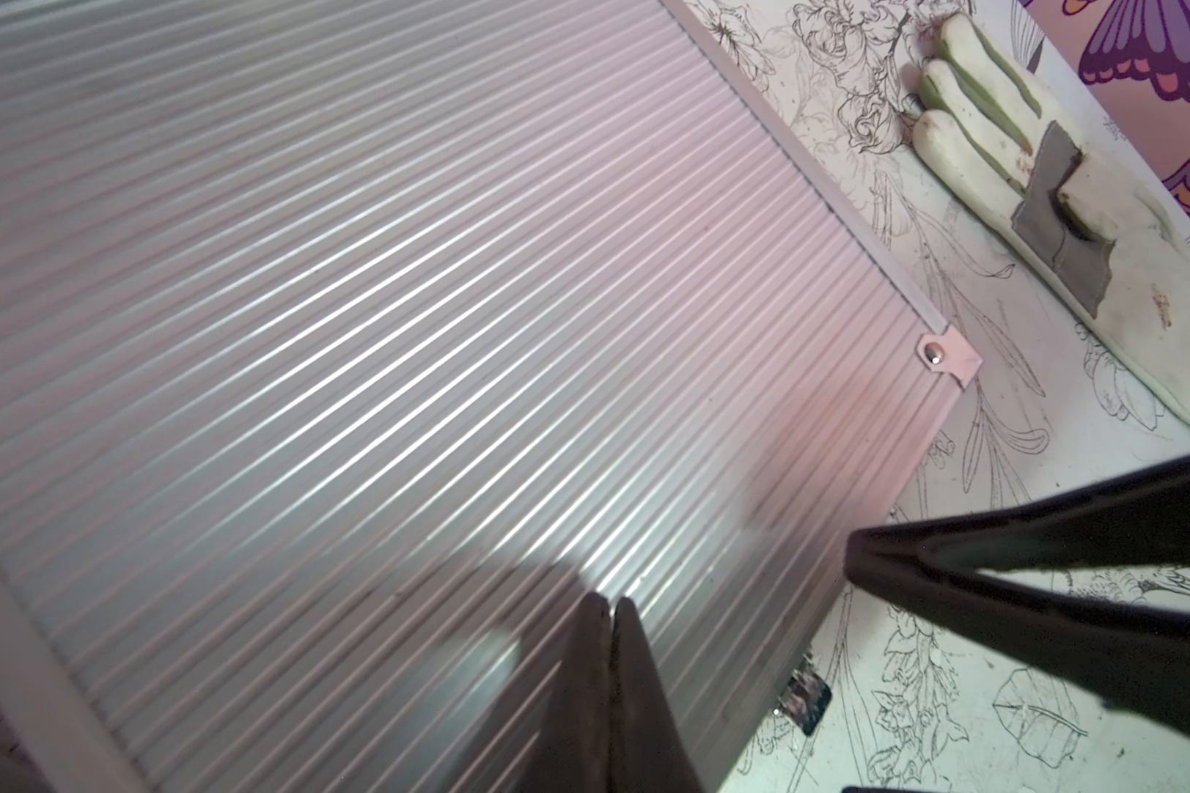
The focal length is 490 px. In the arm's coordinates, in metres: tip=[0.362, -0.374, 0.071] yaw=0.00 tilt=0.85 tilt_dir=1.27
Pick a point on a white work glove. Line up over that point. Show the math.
White work glove: at (996, 138)
Going straight down, the gripper lands at: (612, 624)
Offset right in the image ≈ 0.260 m
Offset up in the image ≈ 0.219 m
Image right, in the arm's axes = (cos(yaw), sin(yaw)) = (cos(0.00), sin(0.00)) = (1.000, 0.000)
Image up, in the arm's axes = (-sin(yaw), cos(yaw)) = (0.000, 1.000)
Move = offset right × image right + offset up × image up = 0.260 × (1.000, 0.000) + 0.219 × (0.000, 1.000) = (0.260, 0.219) m
Goal = tip + move = (0.362, -0.374) + (0.260, 0.219) = (0.622, -0.155) m
Length of the move = √(0.260² + 0.219²) = 0.340 m
Already lined up (within 0.02 m)? 0.340 ≥ 0.02, so no
